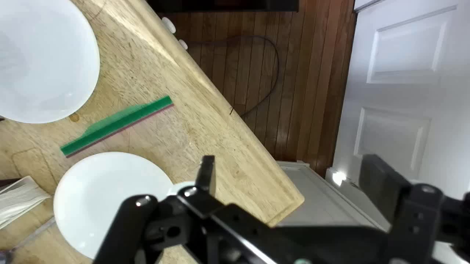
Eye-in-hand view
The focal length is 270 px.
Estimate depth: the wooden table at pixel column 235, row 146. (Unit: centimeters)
about 41 centimeters
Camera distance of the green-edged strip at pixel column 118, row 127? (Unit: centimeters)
about 38 centimeters
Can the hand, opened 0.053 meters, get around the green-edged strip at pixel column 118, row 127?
yes
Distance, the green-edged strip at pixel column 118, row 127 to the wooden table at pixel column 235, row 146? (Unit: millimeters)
about 171 millimeters
